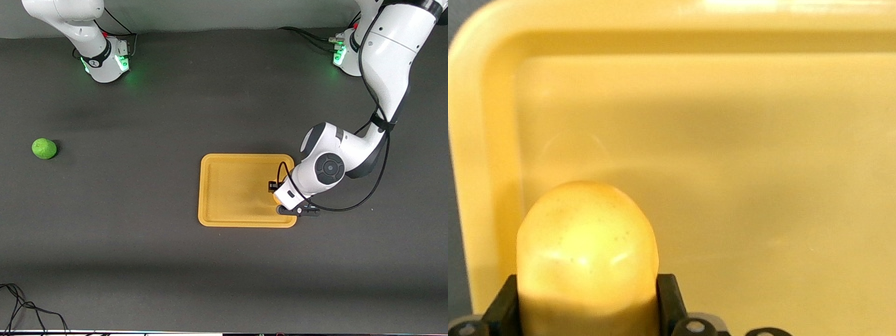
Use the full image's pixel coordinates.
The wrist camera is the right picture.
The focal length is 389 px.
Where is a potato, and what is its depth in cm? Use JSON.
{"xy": [588, 271], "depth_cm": 12.9}
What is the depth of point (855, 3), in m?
0.174
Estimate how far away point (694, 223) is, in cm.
21.5
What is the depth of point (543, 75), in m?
0.181
